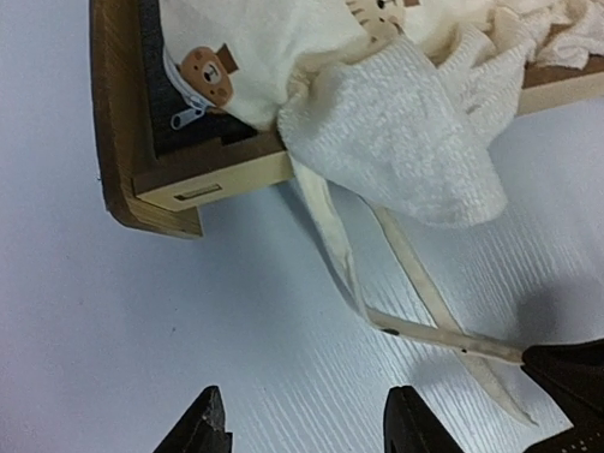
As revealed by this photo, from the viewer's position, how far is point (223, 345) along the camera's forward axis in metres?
0.252

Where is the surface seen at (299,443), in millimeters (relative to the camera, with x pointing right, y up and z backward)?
(-2, -143, -243)

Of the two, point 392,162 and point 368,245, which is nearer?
point 392,162

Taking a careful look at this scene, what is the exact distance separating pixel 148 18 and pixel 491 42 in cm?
17.5

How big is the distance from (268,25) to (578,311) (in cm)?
27.0

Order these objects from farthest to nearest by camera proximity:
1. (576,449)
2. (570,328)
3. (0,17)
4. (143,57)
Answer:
(0,17) > (570,328) > (143,57) > (576,449)

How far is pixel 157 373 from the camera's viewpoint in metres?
0.252

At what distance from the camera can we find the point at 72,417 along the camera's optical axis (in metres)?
0.251

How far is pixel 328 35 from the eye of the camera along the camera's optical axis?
13.1 cm

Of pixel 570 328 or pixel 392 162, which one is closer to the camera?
pixel 392 162

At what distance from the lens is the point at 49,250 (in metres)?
0.264

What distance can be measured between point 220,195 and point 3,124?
0.238m

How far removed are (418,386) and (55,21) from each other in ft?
1.339

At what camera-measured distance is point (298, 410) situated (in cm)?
24.5

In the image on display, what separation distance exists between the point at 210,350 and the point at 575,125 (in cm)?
30.6

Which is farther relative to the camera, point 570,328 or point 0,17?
point 0,17

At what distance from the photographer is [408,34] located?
5.66 inches

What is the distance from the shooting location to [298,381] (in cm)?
24.7

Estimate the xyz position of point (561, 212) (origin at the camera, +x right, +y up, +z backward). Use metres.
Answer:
(0.182, 0.007, -0.248)

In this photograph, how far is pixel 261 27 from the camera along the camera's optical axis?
13.4 cm

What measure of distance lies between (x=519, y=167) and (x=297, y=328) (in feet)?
0.604

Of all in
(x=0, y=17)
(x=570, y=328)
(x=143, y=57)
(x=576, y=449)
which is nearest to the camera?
(x=576, y=449)

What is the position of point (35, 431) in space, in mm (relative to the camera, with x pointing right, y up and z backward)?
(-212, -167, -251)
